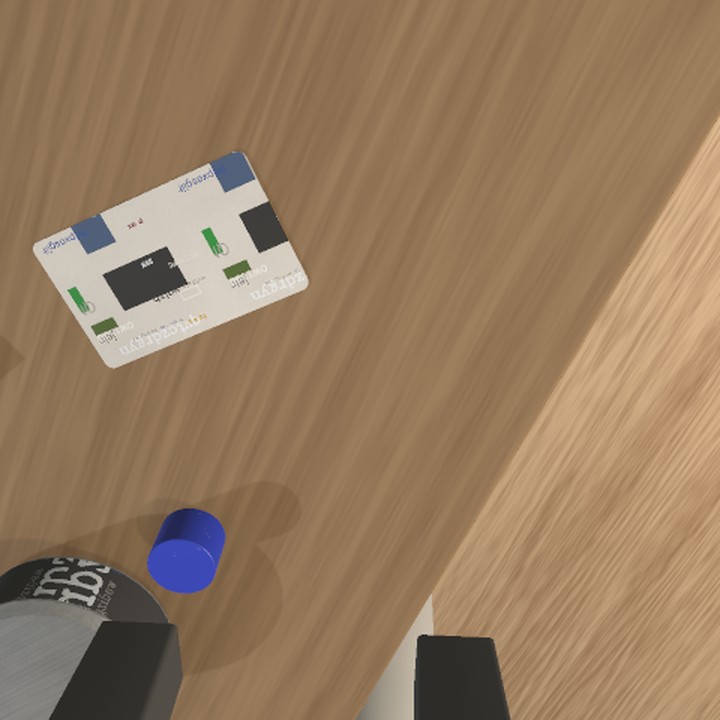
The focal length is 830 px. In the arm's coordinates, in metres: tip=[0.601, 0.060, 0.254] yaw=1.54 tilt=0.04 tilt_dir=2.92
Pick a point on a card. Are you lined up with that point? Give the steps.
Card: pixel (173, 261)
Going straight down, the gripper lands at: (366, 204)
Error right in the picture ~ -0.069 m
Error up in the picture ~ -0.024 m
Picture right, in the arm's axes = (cos(yaw), sin(yaw)) = (cos(1.54), sin(1.54)) = (0.031, 1.000)
Picture up, in the arm's axes = (-sin(yaw), cos(yaw)) = (-1.000, 0.031)
Move = error right * picture right + error up * picture up = -0.069 * (0.031, 1.000) + (-0.024) * (-1.000, 0.031) = (0.022, -0.070) m
New position = tip + move = (0.601, 0.060) + (0.022, -0.070) = (0.623, -0.010) m
Distance to move = sqrt(0.022**2 + (-0.070)**2) = 0.073 m
Lined up (within 0.02 m)? 0.073 >= 0.02, so no
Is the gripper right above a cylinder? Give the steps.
Cylinder: pixel (186, 551)
Going straight down, the gripper lands at: (366, 204)
Error right in the picture ~ -0.067 m
Error up in the picture ~ -0.137 m
Picture right, in the arm's axes = (cos(yaw), sin(yaw)) = (cos(1.54), sin(1.54)) = (0.031, 1.000)
Picture up, in the arm's axes = (-sin(yaw), cos(yaw)) = (-1.000, 0.031)
Move = error right * picture right + error up * picture up = -0.067 * (0.031, 1.000) + (-0.137) * (-1.000, 0.031) = (0.135, -0.071) m
New position = tip + move = (0.601, 0.060) + (0.135, -0.071) = (0.736, -0.011) m
Distance to move = sqrt(0.135**2 + (-0.071)**2) = 0.153 m
Lined up (within 0.02 m)? 0.153 >= 0.02, so no
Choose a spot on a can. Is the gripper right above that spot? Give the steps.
Can: pixel (41, 633)
Going straight down, the gripper lands at: (366, 204)
Error right in the picture ~ -0.124 m
Error up in the picture ~ -0.170 m
Picture right, in the arm's axes = (cos(yaw), sin(yaw)) = (cos(1.54), sin(1.54)) = (0.031, 1.000)
Picture up, in the arm's axes = (-sin(yaw), cos(yaw)) = (-1.000, 0.031)
Move = error right * picture right + error up * picture up = -0.124 * (0.031, 1.000) + (-0.170) * (-1.000, 0.031) = (0.166, -0.129) m
New position = tip + move = (0.601, 0.060) + (0.166, -0.129) = (0.767, -0.069) m
Distance to move = sqrt(0.166**2 + (-0.129)**2) = 0.210 m
Lined up (within 0.02 m)? 0.210 >= 0.02, so no
